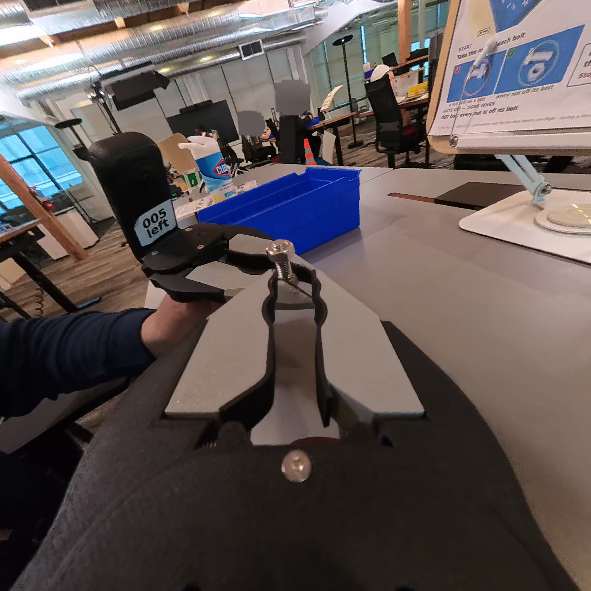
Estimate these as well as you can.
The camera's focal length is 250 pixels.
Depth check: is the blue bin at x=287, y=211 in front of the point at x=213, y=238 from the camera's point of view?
no

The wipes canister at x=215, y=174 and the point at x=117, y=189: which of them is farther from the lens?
The more distant is the wipes canister at x=215, y=174.

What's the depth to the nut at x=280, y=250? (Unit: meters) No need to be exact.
The camera is 0.16 m from the nut at x=280, y=250.

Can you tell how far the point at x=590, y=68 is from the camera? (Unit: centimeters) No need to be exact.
Maybe 21 cm.

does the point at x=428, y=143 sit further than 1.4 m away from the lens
yes

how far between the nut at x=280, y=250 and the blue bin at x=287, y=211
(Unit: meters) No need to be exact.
I get 0.27 m.

